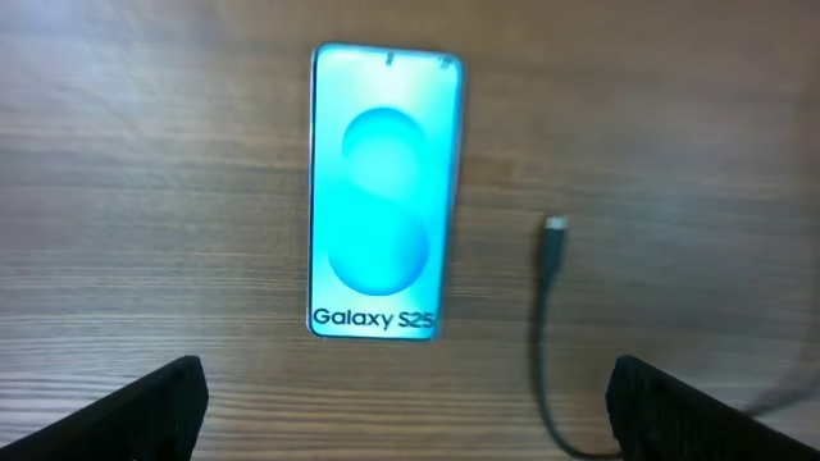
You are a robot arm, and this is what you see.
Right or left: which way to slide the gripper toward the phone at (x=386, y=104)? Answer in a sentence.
To reach the phone at (x=386, y=104), the hand has to go left.
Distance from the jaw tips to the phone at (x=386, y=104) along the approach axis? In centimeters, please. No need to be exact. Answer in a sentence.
Only counting the approach direction, the phone at (x=386, y=104) is forward of the fingertip plane by 13 centimeters.
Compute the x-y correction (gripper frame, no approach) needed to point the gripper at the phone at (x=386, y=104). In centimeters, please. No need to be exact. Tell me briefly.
Move the gripper 1 centimeter left and 4 centimeters up.
